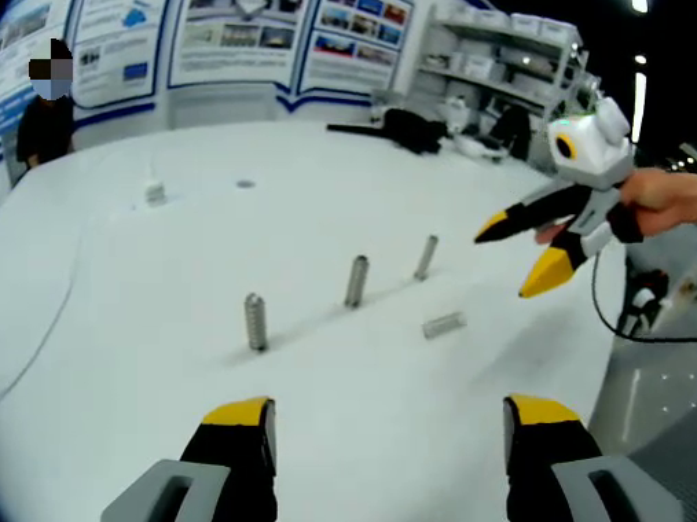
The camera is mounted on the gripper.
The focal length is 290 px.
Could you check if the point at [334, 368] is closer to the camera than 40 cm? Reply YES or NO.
YES
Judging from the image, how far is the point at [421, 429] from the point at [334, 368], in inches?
Just about 3.4 in.
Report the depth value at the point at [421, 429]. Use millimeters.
Maybe 191 mm.
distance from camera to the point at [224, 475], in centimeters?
Estimated at 5.8 cm.
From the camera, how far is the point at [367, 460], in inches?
It's roughly 6.6 in from the lens.
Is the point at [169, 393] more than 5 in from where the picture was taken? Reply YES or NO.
YES
